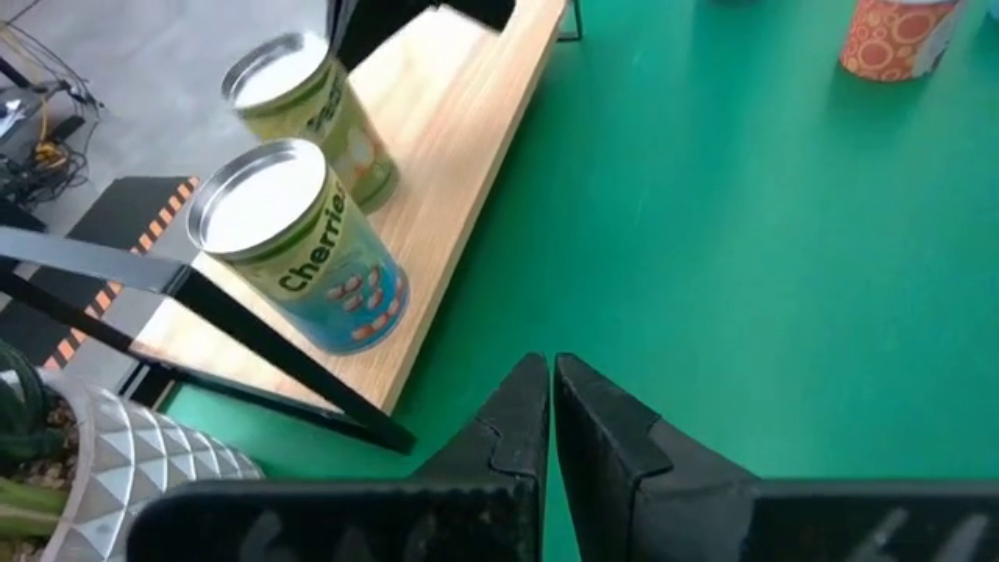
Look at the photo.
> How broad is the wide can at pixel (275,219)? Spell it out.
Six centimetres.
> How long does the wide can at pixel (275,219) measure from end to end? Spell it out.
Eleven centimetres.
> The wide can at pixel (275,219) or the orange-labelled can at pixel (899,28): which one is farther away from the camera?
The orange-labelled can.
